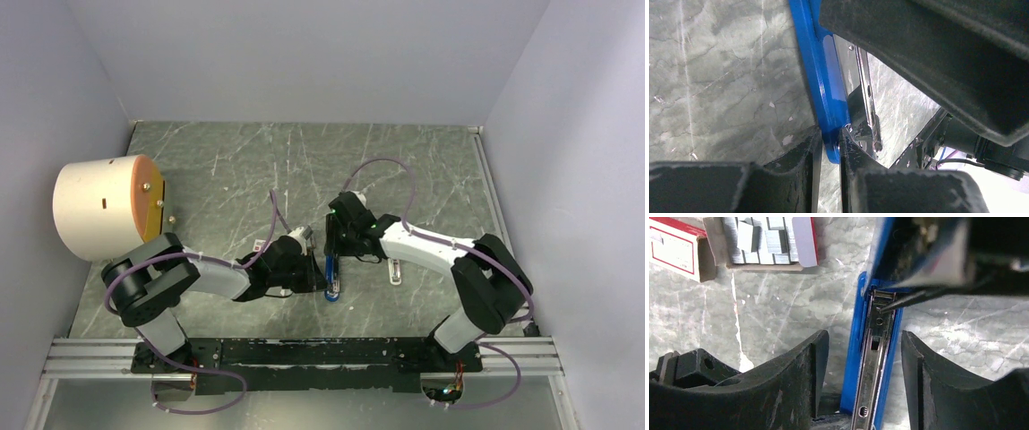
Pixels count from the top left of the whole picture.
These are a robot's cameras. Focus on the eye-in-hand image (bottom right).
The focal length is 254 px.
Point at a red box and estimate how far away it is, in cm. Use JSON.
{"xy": [666, 239], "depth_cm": 19.4}
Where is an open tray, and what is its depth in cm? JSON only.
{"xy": [715, 242], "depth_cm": 18.4}
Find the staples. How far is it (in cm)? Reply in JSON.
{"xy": [765, 239], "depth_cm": 18.1}
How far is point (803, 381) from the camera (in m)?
0.10
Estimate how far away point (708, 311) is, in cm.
23.1
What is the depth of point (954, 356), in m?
0.18
